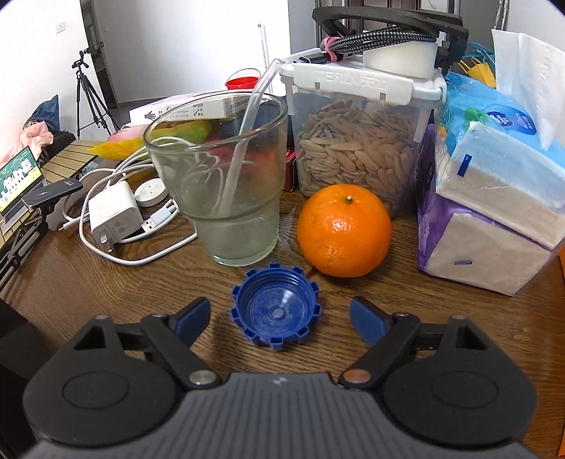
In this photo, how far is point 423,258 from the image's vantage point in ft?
0.571

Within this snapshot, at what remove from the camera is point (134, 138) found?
281 millimetres

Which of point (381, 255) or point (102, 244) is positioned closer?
point (381, 255)

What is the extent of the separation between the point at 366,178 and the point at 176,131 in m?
0.147

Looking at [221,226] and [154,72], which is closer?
[221,226]

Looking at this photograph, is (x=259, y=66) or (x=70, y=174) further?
(x=259, y=66)

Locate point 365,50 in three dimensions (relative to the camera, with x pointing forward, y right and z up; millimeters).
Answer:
(157, 63, 140)

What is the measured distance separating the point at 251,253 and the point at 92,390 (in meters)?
0.154

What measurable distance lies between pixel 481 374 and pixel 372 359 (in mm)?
34

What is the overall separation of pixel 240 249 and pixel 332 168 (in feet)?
0.322

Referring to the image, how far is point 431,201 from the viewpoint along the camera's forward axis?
0.541 feet

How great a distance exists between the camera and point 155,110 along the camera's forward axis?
0.248 m

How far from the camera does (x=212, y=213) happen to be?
155 millimetres

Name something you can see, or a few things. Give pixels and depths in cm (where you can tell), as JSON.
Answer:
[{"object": "blue cap", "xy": [276, 312], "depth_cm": 15.6}, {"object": "laptop", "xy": [17, 180]}]

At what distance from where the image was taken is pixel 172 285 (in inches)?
7.51

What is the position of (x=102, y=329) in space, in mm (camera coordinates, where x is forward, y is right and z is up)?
(74, -64, -33)

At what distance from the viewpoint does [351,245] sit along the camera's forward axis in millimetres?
156

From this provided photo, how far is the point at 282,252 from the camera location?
20.7 centimetres
